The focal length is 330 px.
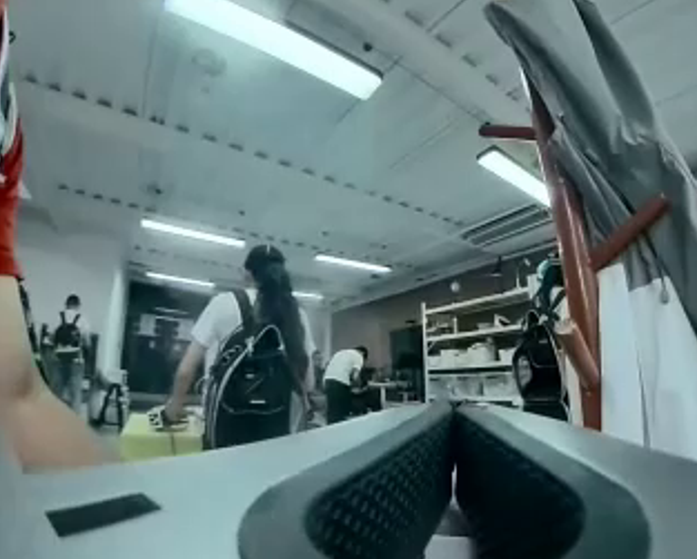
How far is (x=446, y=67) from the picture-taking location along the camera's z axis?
176.7cm

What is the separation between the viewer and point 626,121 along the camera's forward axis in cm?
21.9

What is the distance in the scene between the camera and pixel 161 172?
3488 mm

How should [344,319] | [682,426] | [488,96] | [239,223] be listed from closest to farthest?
[682,426]
[488,96]
[239,223]
[344,319]

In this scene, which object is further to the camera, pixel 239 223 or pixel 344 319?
pixel 344 319

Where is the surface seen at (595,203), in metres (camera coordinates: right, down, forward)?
(0.227, -0.067, 0.250)

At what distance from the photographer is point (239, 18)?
1357mm

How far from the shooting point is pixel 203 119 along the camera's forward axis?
265.2 cm

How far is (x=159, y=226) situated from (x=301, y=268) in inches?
78.52

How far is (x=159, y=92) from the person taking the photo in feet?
7.725

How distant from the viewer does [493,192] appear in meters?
3.366

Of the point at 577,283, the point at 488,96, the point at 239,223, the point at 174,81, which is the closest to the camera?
the point at 577,283

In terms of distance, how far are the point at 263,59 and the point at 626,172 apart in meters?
2.374

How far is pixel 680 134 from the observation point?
1.898 meters

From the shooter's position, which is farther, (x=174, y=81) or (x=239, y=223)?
(x=239, y=223)

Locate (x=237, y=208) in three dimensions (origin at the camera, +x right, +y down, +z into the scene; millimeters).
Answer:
(-1380, -831, 4186)

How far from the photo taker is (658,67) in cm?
137.3

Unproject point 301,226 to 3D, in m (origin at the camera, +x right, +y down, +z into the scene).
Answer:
(-0.634, -0.697, 4.590)

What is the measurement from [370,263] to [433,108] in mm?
2989

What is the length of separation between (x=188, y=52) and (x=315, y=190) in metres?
1.905

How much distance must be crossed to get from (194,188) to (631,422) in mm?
4220

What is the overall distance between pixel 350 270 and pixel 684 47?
15.857 feet

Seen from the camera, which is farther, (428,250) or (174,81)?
(428,250)
